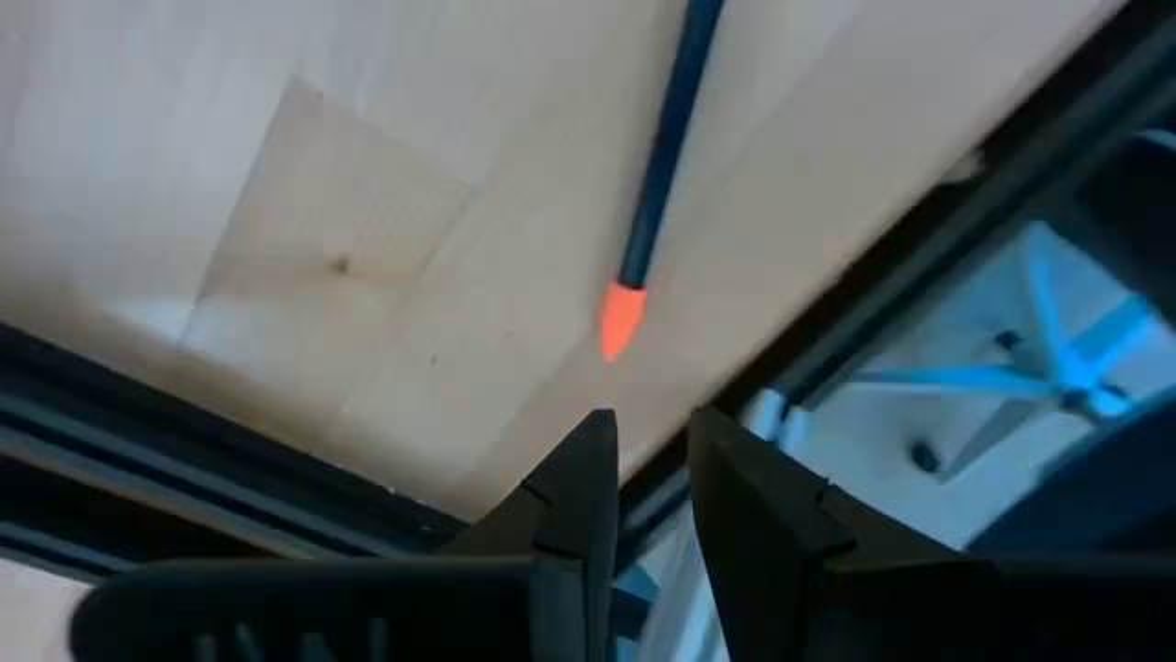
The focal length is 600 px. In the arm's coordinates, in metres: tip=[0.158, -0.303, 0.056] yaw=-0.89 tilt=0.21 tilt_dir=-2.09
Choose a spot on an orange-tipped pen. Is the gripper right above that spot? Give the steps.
Orange-tipped pen: pixel (621, 300)
Going straight down, the gripper lands at: (613, 289)
Gap right in the picture ≈ 0.002 m
Gap up in the picture ≈ -0.003 m
Picture right, in the arm's axes = (cos(yaw), sin(yaw)) = (cos(-0.89), sin(-0.89)) = (0.629, -0.777)
Picture up, in the arm's axes = (-sin(yaw), cos(yaw)) = (0.777, 0.629)
Move = gap right × picture right + gap up × picture up = 0.002 × (0.629, -0.777) + (-0.003) × (0.777, 0.629) = (-0.001, -0.003) m
Target = tip + move = (0.158, -0.303) + (-0.001, -0.003) = (0.157, -0.306) m
Length of the move = √((-0.001)² + (-0.003)²) = 0.003 m
Lined up (within 0.02 m)? 0.003 < 0.02, so yes
